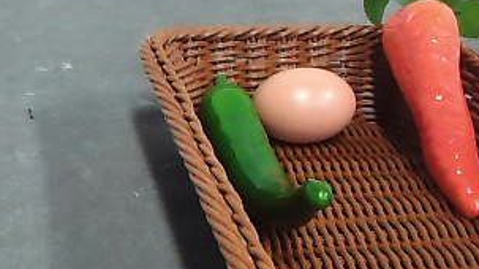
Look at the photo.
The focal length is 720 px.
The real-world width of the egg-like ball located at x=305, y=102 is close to 5.9 cm.
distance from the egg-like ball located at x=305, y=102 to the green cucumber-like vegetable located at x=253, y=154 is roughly 7.1 cm
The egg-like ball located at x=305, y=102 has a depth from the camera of 41.1 cm.
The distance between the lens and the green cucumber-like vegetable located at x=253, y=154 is 36.1 cm.
